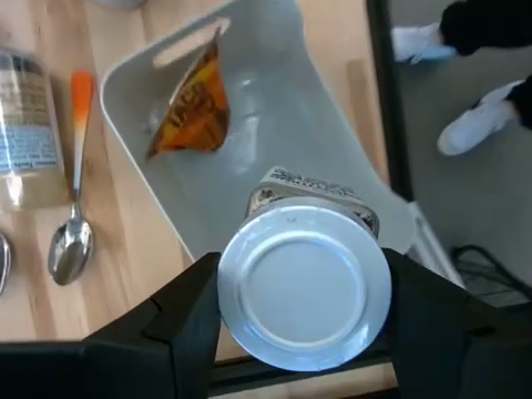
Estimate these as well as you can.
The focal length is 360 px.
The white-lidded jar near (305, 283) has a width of 0.043 meters.
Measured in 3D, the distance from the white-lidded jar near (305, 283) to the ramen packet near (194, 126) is 0.178 meters.
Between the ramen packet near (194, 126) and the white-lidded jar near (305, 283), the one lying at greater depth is the ramen packet.
